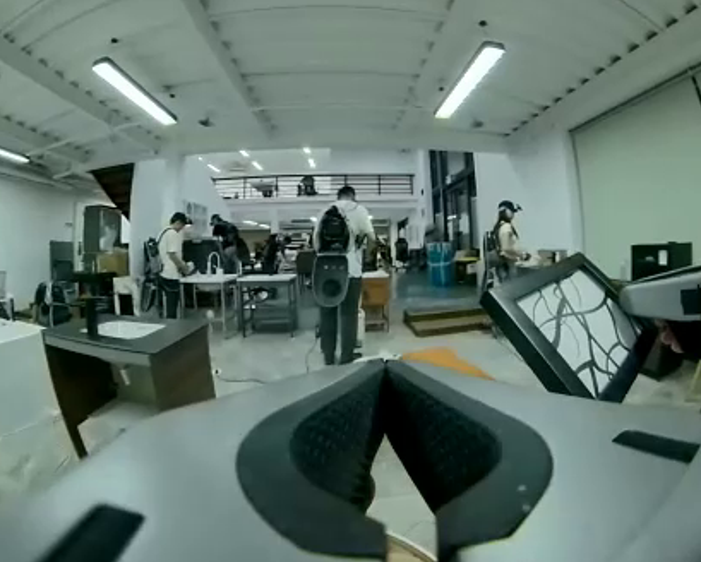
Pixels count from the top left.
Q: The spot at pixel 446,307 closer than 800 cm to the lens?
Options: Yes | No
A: Yes
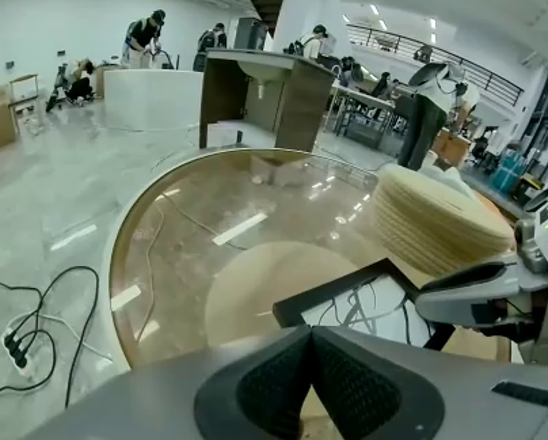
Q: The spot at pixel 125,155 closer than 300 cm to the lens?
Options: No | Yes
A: Yes
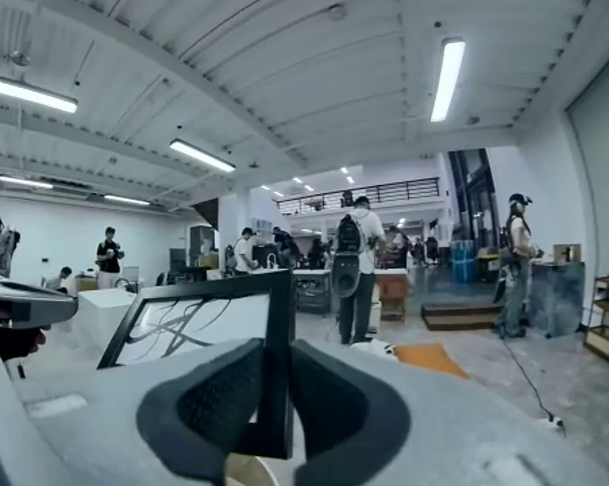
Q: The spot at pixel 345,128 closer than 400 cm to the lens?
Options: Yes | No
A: Yes
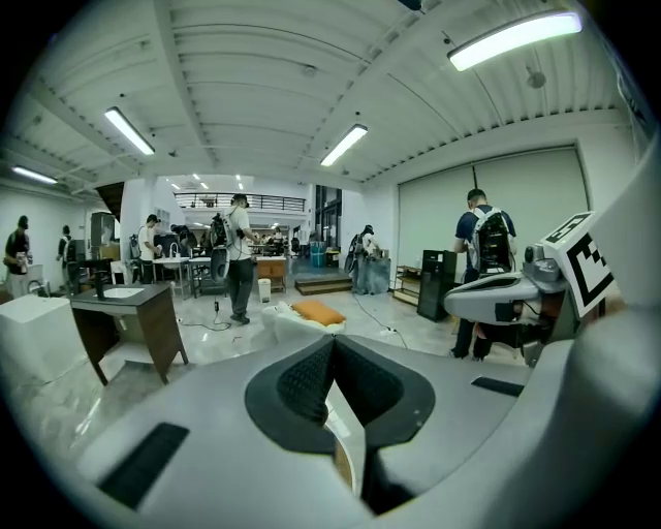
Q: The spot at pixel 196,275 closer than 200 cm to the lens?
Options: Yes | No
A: No
